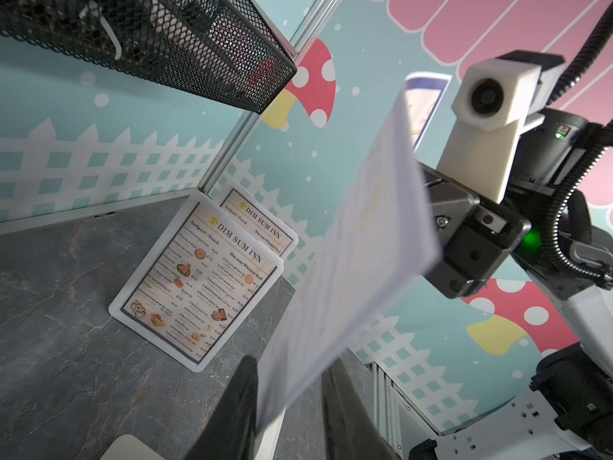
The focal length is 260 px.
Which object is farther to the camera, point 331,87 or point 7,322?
point 331,87

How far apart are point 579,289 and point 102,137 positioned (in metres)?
0.63

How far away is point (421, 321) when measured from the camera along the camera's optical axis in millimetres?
744

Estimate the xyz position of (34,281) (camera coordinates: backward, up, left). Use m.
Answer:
(-0.319, -0.066, 0.368)

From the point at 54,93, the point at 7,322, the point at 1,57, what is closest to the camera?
the point at 1,57

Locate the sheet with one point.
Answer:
[352, 247]

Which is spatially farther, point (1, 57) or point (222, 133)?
point (222, 133)

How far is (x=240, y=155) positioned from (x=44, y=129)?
48.0 cm

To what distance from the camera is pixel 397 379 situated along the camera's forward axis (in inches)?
31.67

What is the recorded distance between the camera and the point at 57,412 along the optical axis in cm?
26.6

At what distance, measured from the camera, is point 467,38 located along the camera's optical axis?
1.880ft

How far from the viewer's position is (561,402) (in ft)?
1.23

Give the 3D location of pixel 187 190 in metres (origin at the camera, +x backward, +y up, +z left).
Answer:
(-0.733, 0.111, 0.356)

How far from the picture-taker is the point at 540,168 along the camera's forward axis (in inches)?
8.75

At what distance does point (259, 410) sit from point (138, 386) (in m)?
0.36

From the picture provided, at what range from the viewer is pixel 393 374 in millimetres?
804

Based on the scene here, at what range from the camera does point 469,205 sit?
18.1 cm

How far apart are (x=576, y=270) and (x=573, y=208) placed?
5.1 centimetres
